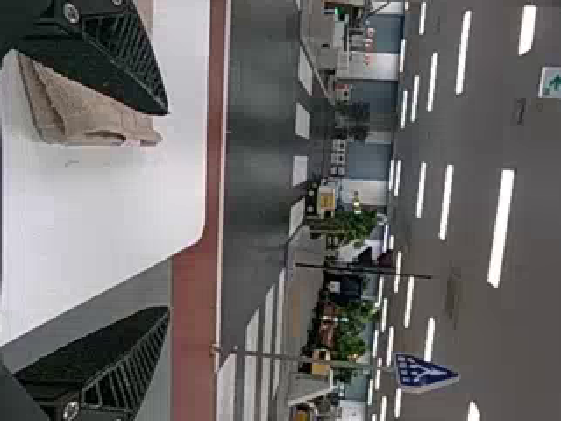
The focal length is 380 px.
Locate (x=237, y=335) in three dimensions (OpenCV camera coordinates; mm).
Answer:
(-436, 1308, 4038)

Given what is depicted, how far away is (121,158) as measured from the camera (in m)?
0.44

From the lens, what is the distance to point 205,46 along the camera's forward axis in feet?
2.07

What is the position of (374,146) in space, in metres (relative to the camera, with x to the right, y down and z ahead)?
(3.716, -2.525, 14.716)

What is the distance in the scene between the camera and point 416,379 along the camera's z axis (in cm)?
279.7

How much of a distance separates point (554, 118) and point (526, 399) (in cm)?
241.4

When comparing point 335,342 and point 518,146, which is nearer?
point 518,146

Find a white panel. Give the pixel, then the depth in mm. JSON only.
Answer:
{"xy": [556, 83], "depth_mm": 2626}

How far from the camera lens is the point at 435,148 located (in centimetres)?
748.8

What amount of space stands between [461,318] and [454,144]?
2.81 metres

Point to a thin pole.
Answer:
(319, 360)

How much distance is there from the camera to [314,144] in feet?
31.76

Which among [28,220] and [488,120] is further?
[488,120]

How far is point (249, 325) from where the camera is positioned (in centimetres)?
448.8

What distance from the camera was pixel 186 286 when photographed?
283.3 cm

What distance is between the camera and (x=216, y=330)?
333.5 cm

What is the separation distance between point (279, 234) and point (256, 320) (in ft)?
5.20

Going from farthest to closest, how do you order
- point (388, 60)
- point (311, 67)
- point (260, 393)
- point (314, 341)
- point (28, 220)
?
point (388, 60)
point (314, 341)
point (311, 67)
point (260, 393)
point (28, 220)

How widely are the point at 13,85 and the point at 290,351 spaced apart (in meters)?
7.96

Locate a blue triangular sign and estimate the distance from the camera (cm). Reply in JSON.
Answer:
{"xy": [425, 372], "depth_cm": 287.6}
